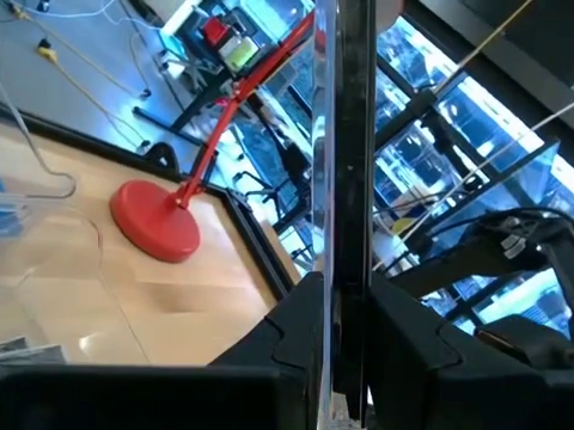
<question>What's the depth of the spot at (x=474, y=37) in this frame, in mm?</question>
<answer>3297 mm.</answer>
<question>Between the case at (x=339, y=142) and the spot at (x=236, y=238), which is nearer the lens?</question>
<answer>The case at (x=339, y=142).</answer>
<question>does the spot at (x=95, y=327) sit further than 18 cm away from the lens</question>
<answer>Yes.</answer>
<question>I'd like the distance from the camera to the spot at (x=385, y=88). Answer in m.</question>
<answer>3.600 m.</answer>
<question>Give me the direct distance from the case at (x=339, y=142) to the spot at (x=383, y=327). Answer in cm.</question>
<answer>3.9 cm.</answer>
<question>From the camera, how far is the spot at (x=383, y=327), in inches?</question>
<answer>3.0 in.</answer>
